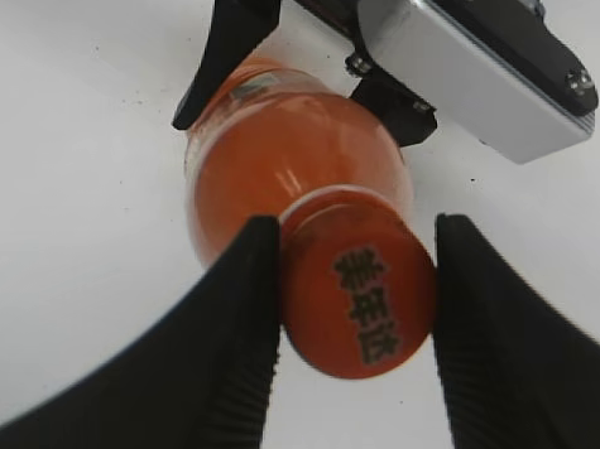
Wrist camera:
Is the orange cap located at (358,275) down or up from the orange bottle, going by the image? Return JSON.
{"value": "down"}
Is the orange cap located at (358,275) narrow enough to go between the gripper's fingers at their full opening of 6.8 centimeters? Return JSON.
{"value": true}
